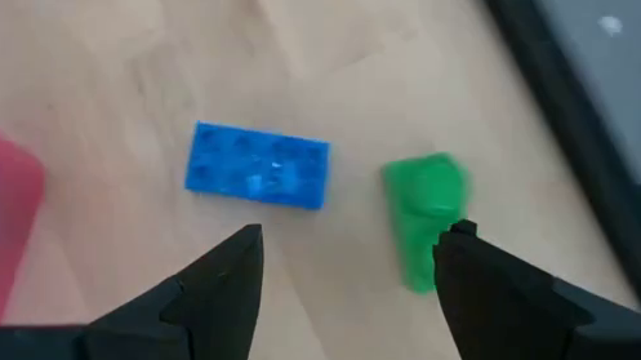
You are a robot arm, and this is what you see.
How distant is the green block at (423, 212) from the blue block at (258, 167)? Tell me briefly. Looks like 3.0 inches.
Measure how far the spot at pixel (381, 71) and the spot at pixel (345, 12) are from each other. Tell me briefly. Roughly 1.5 inches in a straight line.
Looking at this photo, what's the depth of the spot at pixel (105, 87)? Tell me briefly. Approximately 8.1 inches.
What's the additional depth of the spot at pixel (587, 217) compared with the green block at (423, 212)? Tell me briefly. 1.4 inches, approximately.
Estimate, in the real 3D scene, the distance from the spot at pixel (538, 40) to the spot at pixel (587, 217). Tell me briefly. That's roughly 3.8 inches.
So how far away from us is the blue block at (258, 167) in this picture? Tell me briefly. The blue block at (258, 167) sits about 7.4 inches away.
